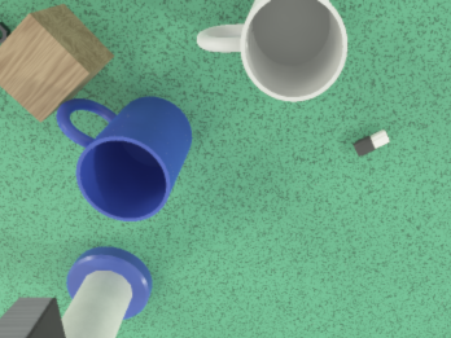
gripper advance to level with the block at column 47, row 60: 32.0 cm
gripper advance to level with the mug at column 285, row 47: 38.2 cm
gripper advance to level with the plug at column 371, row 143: 37.7 cm
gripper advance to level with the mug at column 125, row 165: 36.6 cm
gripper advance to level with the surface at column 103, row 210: 28.1 cm
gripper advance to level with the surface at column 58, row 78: 32.0 cm
